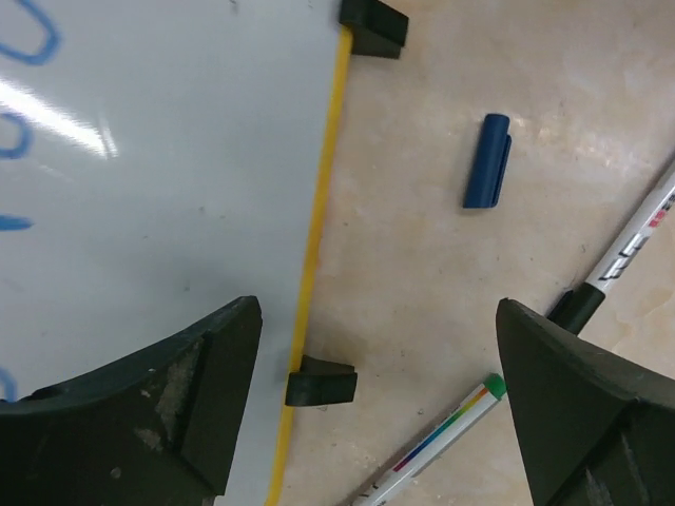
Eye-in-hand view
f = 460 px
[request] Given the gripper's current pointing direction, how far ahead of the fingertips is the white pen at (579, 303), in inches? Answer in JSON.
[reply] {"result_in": 1.0}
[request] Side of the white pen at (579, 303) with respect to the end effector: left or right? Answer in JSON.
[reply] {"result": "right"}
